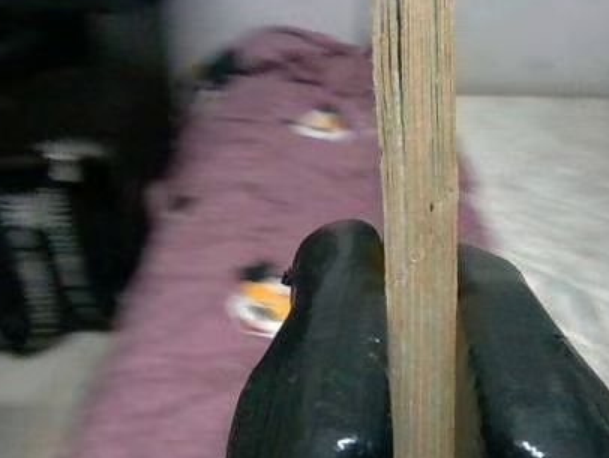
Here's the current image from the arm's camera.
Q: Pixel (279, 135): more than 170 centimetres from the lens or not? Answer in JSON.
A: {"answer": false}
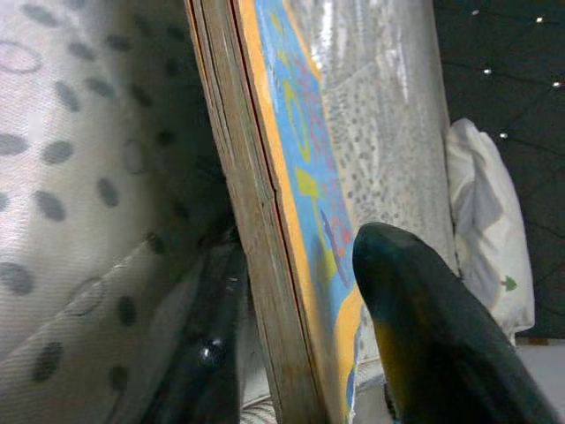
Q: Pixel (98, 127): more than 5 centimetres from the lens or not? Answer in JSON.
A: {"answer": true}
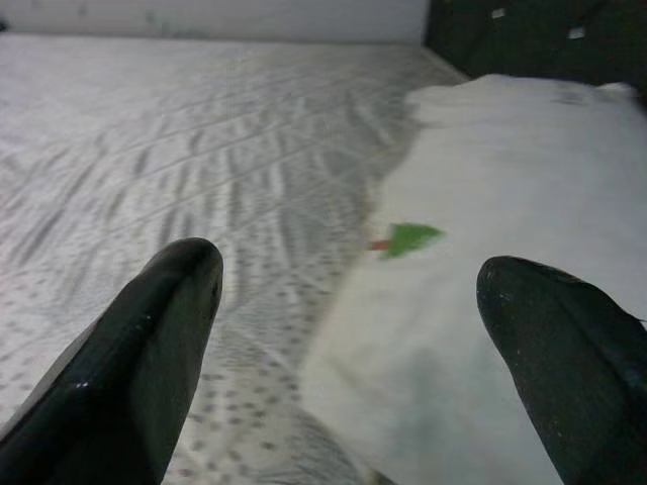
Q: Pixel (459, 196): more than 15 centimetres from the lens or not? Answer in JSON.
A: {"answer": true}
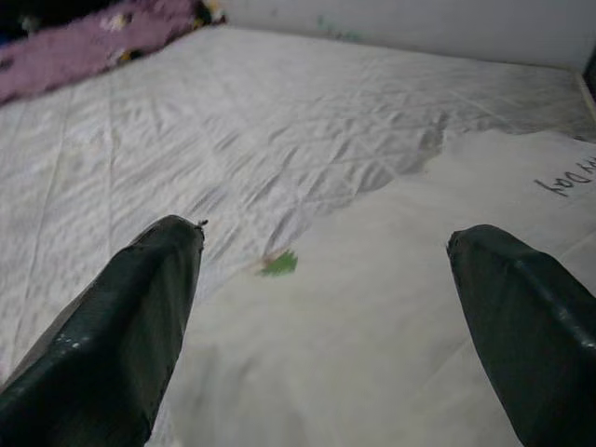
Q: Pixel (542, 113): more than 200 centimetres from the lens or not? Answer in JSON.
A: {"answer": false}
